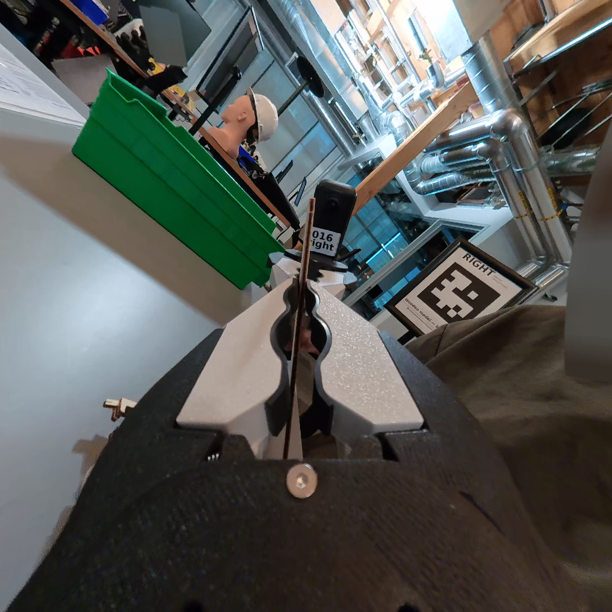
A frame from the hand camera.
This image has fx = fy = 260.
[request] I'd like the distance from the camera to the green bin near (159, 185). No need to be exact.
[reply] 0.33 m
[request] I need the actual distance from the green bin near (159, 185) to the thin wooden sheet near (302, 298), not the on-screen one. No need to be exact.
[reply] 0.31 m
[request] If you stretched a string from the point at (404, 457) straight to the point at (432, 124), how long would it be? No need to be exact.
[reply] 3.28 m
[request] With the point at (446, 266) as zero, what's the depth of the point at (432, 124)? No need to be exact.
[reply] 1.74 m
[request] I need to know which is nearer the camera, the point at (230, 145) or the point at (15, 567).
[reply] the point at (15, 567)
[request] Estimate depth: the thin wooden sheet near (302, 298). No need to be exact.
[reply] 0.13 m
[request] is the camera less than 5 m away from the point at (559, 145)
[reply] yes
